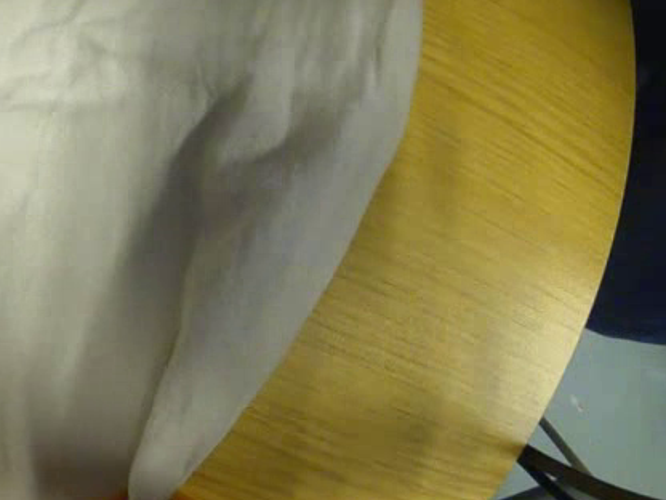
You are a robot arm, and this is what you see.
Q: Quick one: depth of the point at <128, 2>? Use a full sentence.
A: The distance between the lens and the point at <128, 2> is 11.1 centimetres.
Q: Camera distance of the point at <88, 151>? Use a full sentence.
A: The distance from the camera to the point at <88, 151> comes out to 11.2 centimetres.
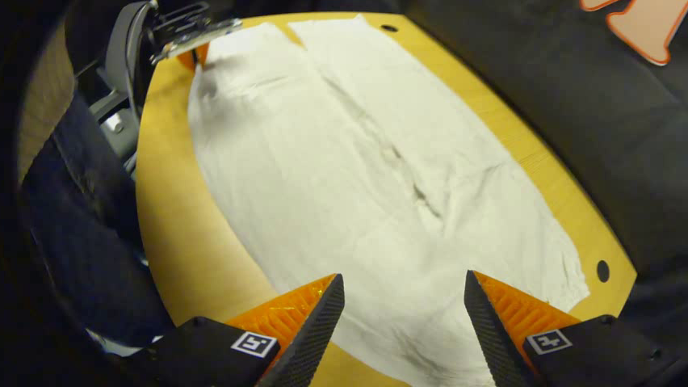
Q: Quick one: depth of the point at <613, 195>? Use a full sentence.
A: The distance between the lens and the point at <613, 195> is 33.9 centimetres.
Q: Camera distance of the point at <575, 336>? Use a full sentence.
A: The distance from the camera to the point at <575, 336> comes out to 5.2 centimetres.
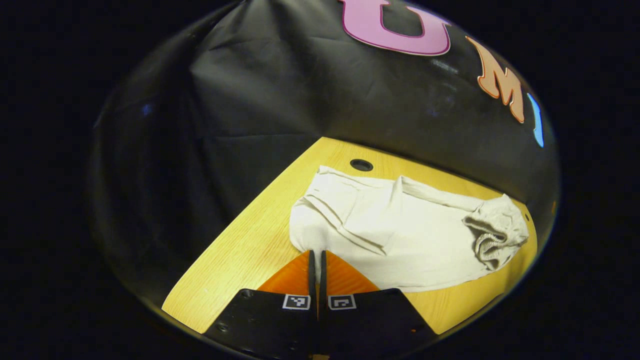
Q: Quick one: depth of the point at <276, 198>? Use a full sentence.
A: The distance between the lens and the point at <276, 198> is 23.2 centimetres.
Q: Camera distance of the point at <260, 126>? Use a full sentence.
A: The distance from the camera to the point at <260, 126> comes out to 40.7 centimetres.
